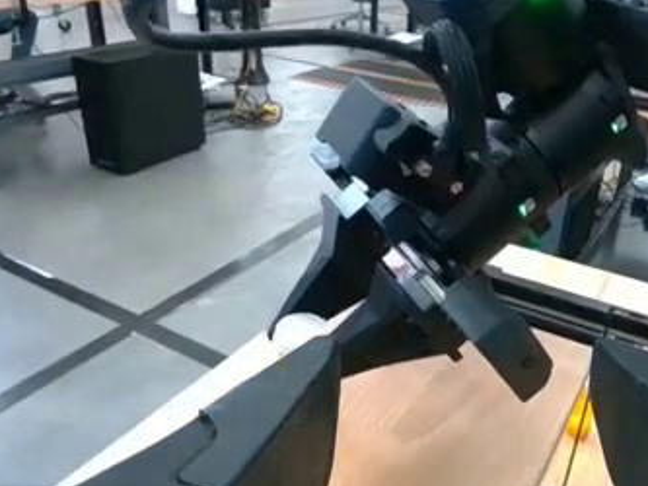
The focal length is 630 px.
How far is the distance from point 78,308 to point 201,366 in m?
0.555

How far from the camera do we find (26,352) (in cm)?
202.3

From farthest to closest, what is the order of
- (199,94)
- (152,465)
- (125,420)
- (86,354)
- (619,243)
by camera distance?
1. (199,94)
2. (619,243)
3. (86,354)
4. (125,420)
5. (152,465)

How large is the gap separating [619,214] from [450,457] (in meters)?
2.616

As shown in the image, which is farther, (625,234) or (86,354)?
(625,234)

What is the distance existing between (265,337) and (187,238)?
2.321m

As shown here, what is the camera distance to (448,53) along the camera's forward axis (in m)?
0.249

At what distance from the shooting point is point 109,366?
6.423 ft

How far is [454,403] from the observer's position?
35.4 cm

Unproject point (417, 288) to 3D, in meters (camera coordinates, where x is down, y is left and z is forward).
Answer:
(0.020, -0.042, 0.276)

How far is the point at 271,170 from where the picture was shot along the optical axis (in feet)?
11.019

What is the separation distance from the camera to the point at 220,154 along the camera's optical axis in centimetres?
354.8

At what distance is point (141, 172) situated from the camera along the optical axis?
10.845 ft

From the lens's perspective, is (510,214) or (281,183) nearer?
(510,214)

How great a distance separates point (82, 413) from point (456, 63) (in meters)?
1.761

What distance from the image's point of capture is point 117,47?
3.292m

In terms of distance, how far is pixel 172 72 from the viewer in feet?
10.833

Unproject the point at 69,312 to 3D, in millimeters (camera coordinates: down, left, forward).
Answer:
(230, 825, 2212)

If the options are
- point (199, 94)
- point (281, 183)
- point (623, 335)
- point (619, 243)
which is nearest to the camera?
point (623, 335)

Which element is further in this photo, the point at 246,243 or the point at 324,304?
the point at 246,243

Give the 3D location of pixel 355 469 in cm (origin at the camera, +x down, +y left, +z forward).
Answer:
(11.3, -1.6, 31.4)

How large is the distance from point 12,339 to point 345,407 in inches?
78.31

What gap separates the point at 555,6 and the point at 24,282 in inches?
95.23
